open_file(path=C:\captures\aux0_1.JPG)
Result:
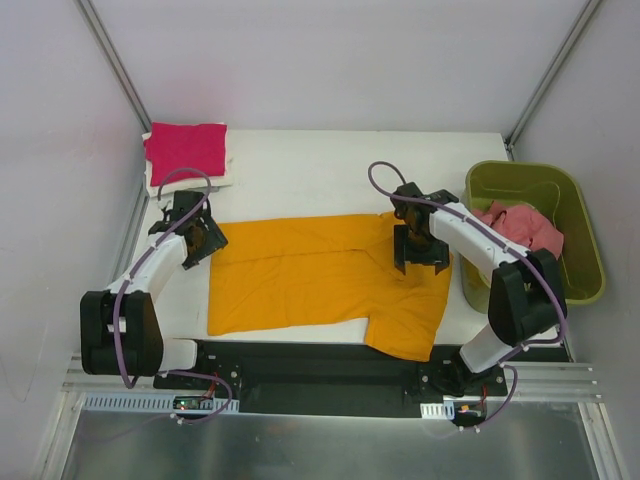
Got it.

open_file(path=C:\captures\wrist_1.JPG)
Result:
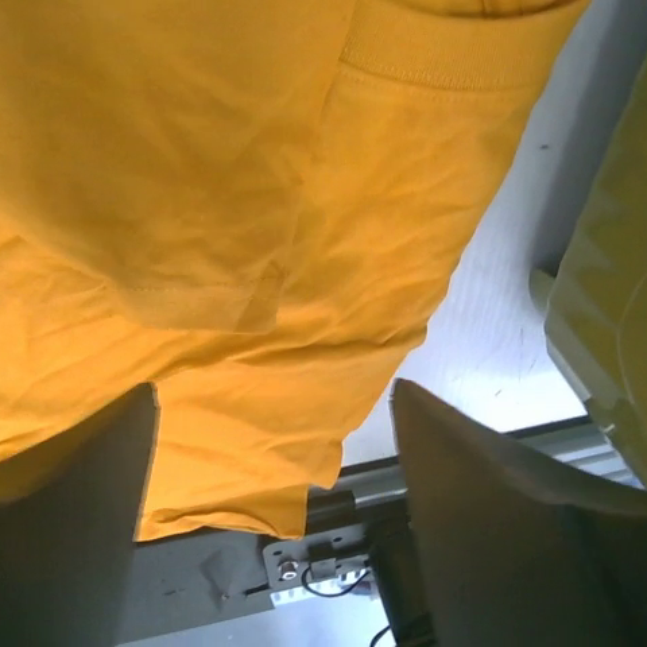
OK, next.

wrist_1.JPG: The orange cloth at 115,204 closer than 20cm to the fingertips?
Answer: Yes
